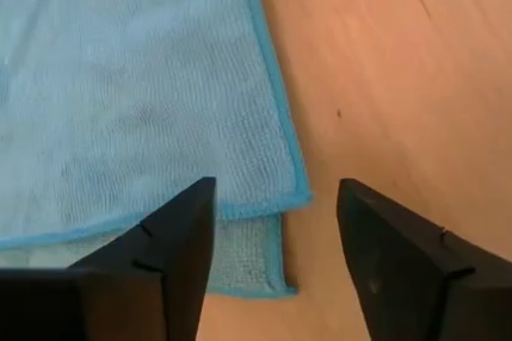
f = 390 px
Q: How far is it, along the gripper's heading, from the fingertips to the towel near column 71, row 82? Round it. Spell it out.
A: Nine centimetres.
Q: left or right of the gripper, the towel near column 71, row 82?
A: Left.
